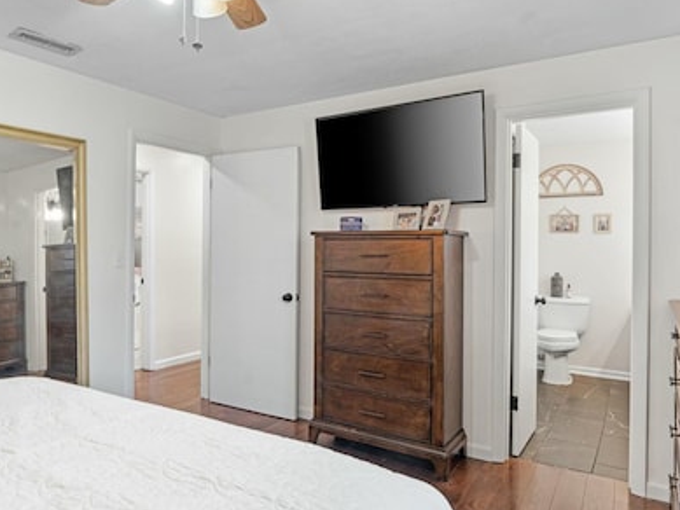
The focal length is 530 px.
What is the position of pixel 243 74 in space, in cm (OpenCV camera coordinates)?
(-59, -109, 311)

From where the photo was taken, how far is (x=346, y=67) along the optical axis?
305cm

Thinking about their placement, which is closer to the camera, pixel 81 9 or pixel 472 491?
pixel 81 9

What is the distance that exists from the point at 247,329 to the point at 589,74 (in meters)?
2.70

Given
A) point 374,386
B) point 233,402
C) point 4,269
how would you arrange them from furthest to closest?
1. point 233,402
2. point 374,386
3. point 4,269

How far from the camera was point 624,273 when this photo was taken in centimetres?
534

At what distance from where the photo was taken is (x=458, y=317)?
10.8 ft

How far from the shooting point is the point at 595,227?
5.48 m

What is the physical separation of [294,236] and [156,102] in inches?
53.6

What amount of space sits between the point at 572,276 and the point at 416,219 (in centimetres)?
285

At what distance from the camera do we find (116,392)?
3.19 meters

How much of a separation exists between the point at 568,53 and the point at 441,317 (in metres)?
1.56

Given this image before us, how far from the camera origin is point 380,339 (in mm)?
3106

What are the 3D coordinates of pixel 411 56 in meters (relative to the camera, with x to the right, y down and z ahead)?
(0.37, -1.08, 2.94)

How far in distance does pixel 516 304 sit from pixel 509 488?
1011mm

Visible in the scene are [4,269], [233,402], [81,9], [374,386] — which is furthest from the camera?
[233,402]

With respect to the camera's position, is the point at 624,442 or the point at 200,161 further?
the point at 200,161

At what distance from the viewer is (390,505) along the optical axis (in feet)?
3.89

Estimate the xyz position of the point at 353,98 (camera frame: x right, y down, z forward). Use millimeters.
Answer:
(79, -1063, 3602)

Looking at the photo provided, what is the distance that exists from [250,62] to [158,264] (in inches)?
106

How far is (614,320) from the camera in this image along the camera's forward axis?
5421 millimetres

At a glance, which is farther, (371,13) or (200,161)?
(200,161)

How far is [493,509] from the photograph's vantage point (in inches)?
107
